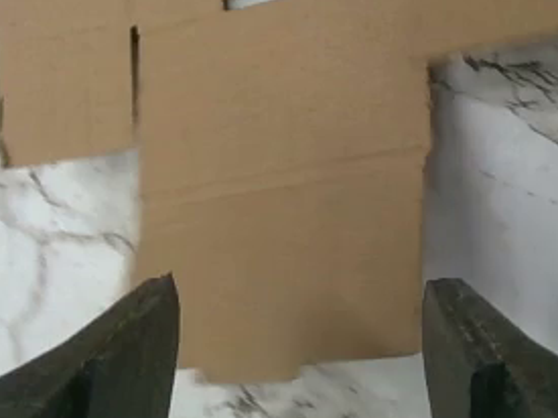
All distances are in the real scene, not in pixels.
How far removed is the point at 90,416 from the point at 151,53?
0.576 feet

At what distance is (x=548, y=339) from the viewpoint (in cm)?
20.1

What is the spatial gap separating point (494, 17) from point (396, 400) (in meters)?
0.108

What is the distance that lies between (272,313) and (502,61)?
8.7cm

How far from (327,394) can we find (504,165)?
0.280 feet

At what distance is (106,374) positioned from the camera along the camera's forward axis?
10.0cm

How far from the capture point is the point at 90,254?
273 mm

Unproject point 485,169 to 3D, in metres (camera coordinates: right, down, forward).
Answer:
(0.054, -0.010, 0.204)

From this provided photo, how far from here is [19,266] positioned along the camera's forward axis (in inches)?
11.40

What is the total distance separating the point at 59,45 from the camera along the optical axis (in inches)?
10.52

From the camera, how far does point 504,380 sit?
0.092 m

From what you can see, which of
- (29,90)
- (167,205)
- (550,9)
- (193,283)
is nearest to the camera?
(550,9)

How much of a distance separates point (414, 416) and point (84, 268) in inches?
4.81

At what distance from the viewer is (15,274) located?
0.291m

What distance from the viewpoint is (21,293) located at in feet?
0.954

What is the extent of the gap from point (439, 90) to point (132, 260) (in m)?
0.115

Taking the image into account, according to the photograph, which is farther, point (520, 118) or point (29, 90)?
point (29, 90)

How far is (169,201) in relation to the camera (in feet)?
0.789

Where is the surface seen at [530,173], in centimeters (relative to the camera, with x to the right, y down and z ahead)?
(6.4, -0.9, 19.9)

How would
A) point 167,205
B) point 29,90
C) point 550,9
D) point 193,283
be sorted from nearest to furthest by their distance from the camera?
1. point 550,9
2. point 193,283
3. point 167,205
4. point 29,90

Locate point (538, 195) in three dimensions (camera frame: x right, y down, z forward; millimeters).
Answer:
(66, -3, 198)

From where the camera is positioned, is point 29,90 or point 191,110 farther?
point 29,90

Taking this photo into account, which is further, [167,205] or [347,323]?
[167,205]
